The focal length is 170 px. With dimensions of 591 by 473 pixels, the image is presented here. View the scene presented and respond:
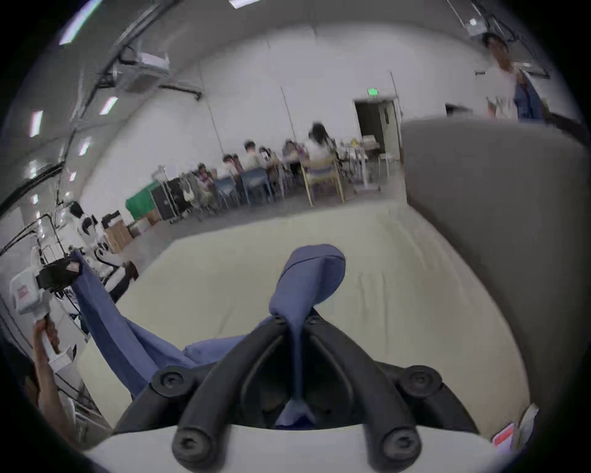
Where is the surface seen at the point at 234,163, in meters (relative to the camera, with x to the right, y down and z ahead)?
(-1.271, -1.546, 3.330)

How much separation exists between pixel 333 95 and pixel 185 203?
18.761 feet

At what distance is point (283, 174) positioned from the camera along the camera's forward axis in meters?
3.625

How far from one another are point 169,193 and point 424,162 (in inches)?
221.70

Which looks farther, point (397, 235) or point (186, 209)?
point (186, 209)

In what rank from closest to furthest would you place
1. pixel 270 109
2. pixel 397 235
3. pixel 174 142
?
pixel 397 235
pixel 270 109
pixel 174 142

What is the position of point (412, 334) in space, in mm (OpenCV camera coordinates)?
(311, 259, 350)

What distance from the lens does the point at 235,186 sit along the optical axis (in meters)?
3.282

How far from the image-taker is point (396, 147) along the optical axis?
499.1cm

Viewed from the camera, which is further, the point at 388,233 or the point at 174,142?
the point at 174,142

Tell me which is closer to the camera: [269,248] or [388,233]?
[388,233]

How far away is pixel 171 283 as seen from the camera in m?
0.835

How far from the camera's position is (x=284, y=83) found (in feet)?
13.322

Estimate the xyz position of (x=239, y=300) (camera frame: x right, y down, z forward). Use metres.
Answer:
(-0.218, 0.246, 0.631)

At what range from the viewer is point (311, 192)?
110.74 inches

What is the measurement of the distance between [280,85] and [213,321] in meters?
6.134

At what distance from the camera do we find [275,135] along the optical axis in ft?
16.417

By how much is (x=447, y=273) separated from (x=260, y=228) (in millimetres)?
1081

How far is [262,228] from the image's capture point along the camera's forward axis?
3.844 feet

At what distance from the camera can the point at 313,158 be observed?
2.405m

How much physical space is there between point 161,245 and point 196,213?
1.988 meters

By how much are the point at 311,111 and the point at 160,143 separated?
6159mm

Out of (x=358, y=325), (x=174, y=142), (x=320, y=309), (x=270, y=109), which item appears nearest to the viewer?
(x=358, y=325)
